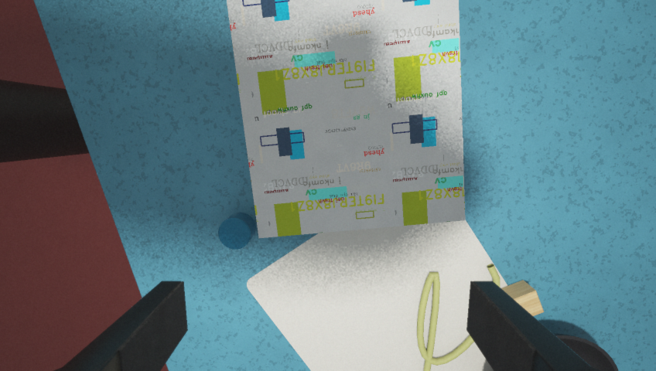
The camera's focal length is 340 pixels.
The additional distance from the camera to point (35, 73), beyond the cylinder at pixel (237, 230), is 676 mm.
The additional distance from the camera to point (540, 208), beyond the book at pixel (350, 112), is 43 mm.
The additional distance from the camera to point (227, 102), beyond point (252, 43), is 40 mm.
